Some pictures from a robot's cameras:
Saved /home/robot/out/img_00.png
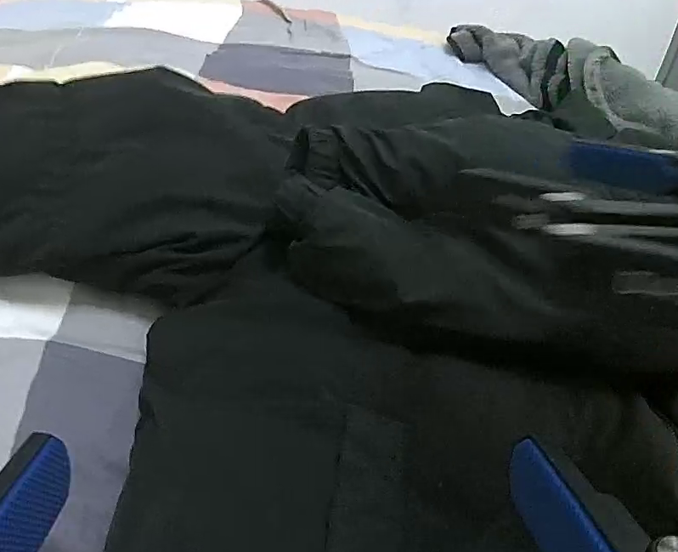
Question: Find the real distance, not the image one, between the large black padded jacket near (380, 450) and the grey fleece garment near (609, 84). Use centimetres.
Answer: 64.5

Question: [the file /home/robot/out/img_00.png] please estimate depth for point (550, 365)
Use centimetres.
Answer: 25.8

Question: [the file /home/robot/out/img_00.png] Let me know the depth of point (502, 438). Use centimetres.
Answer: 21.8

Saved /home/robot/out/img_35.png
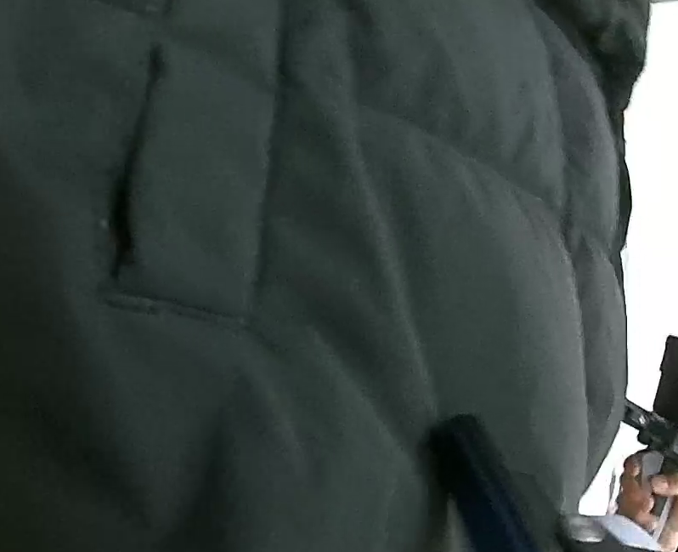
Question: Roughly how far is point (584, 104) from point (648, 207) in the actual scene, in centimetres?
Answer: 121.8

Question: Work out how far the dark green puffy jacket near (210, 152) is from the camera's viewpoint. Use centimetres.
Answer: 8.2

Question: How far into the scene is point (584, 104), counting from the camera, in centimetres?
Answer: 25.5

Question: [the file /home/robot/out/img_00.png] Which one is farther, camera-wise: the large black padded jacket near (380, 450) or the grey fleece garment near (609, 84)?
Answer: grey fleece garment

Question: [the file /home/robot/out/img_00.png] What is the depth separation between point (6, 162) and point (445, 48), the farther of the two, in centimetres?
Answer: 56.4

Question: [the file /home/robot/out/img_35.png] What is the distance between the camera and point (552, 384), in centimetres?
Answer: 15.4

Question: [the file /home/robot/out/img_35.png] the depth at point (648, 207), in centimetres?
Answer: 123.9

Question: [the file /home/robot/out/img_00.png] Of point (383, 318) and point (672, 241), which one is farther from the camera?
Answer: point (383, 318)

